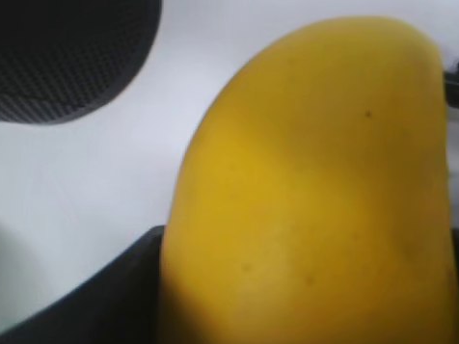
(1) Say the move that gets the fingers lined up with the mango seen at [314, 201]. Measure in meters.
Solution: right: 0.001 / up: 0.038
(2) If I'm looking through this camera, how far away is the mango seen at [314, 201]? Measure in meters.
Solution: 0.078
